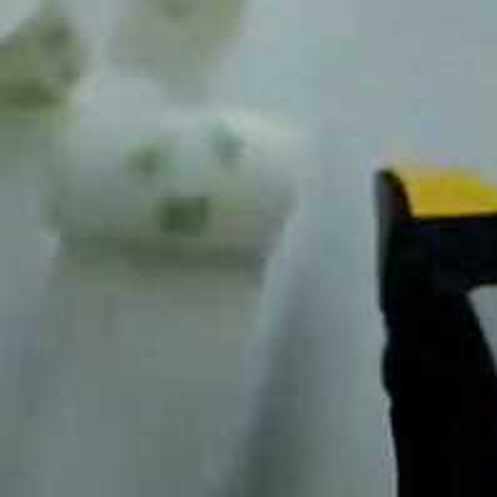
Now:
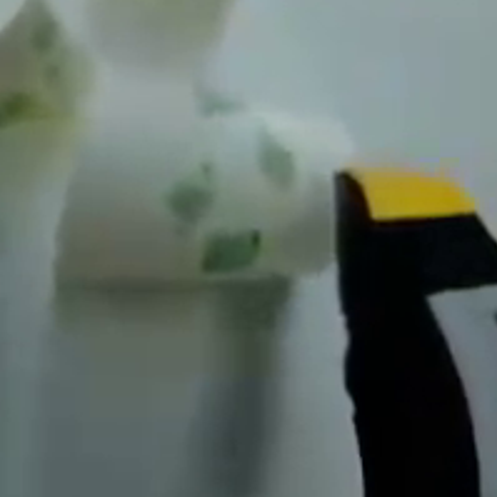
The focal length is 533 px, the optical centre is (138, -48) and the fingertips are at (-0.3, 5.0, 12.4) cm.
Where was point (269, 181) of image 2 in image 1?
[219, 164]
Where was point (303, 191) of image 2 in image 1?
[248, 175]
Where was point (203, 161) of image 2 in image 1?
[165, 142]
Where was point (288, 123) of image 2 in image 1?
[252, 121]
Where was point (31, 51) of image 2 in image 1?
[39, 51]
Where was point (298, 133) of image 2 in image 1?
[257, 129]
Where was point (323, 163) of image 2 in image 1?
[273, 155]
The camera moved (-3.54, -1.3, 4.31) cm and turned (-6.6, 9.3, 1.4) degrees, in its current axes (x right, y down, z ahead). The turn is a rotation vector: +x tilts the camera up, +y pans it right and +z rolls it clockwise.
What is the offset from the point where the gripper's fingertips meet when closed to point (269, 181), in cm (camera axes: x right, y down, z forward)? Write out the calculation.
In image 1: (219, 164)
Lens distortion: large, but it has little effect on this depth
Corrected for the turn = (219, 164) rotated by (6.6, -9.3, -1.4) degrees = (135, 93)
Disparity in x = 135 − 269 = -134 px
Pixels from centre = 135 − 138 = -3 px
Depth = (focal length × move right − pixels from centre × move ahead) ÷ disparity = (533 × (-3.54) − (-3) × 4.31) ÷ (-134) = (-1886.82 − (-12.93)) ÷ (-134) = -1873.89 ÷ (-134) = 14.0 cm
Right of the camera ≈ 3.8 cm
Down from the camera ≈ 6.6 cm
From the fingertips = (right, down, depth) − fingertips = (3.8, 6.6, 14.0) − (-0.3, 5.0, 12.4) = (4.1, 1.6, 1.6) cm
If I closed now, would that point be between the fingertips? no
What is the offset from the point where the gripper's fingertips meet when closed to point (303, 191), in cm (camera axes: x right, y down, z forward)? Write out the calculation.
In image 1: (248, 175)
Lens distortion: large, but it has little effect on this depth
Corrected for the turn = (248, 175) rotated by (6.6, -9.3, -1.4) degrees = (162, 101)
Disparity in x = 162 − 303 = -141 px
Pixels from centre = 162 − 138 = 24 px
Depth = (focal length × move right − pixels from centre × move ahead) ÷ disparity = (533 × (-3.54) − 24 × 4.31) ÷ (-141) = (-1886.82 − 103.44) ÷ (-141) = -1990.26 ÷ (-141) = 14.1 cm
Right of the camera ≈ 4.9 cm
Down from the camera ≈ 7.1 cm
From the fingertips = (right, down, depth) − fingertips = (4.9, 7.1, 14.1) − (-0.3, 5.0, 12.4) = (5.2, 2.1, 1.7) cm
If I closed now, would that point be between the fingertips? no
